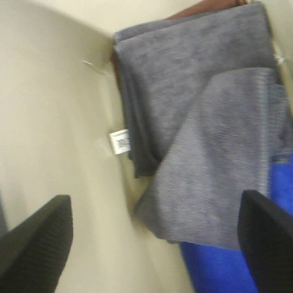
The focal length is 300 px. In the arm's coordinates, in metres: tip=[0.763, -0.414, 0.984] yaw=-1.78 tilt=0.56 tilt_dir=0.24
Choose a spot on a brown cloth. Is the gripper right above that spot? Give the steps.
Brown cloth: at (201, 9)
Where the gripper would land: (198, 193)
Offset right in the picture: about 0.004 m
Offset up in the picture: about 0.208 m
Picture right, in the arm's axes = (cos(yaw), sin(yaw)) = (cos(-1.78), sin(-1.78)) = (-0.208, -0.978)
Picture up, in the arm's axes = (-sin(yaw), cos(yaw)) = (0.978, -0.208)
Move = offset right * picture right + offset up * picture up = 0.004 * (-0.208, -0.978) + 0.208 * (0.978, -0.208) = (0.203, -0.047) m
New position = tip + move = (0.763, -0.414) + (0.203, -0.047) = (0.966, -0.461) m
Distance to move = sqrt(0.203^2 + (-0.047)^2) = 0.208 m
Lined up (within 0.02 m)? 0.208 >= 0.02, so no
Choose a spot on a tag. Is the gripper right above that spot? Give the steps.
Tag: at (120, 140)
Where the gripper would land: (198, 193)
Offset right in the picture: about -0.095 m
Offset up in the picture: about 0.059 m
Picture right, in the arm's axes = (cos(yaw), sin(yaw)) = (cos(-1.78), sin(-1.78)) = (-0.208, -0.978)
Picture up, in the arm's axes = (-sin(yaw), cos(yaw)) = (0.978, -0.208)
Move = offset right * picture right + offset up * picture up = -0.095 * (-0.208, -0.978) + 0.059 * (0.978, -0.208) = (0.077, 0.081) m
New position = tip + move = (0.763, -0.414) + (0.077, 0.081) = (0.840, -0.333) m
Distance to move = sqrt(0.077^2 + 0.081^2) = 0.112 m
Lined up (within 0.02 m)? 0.112 >= 0.02, so no
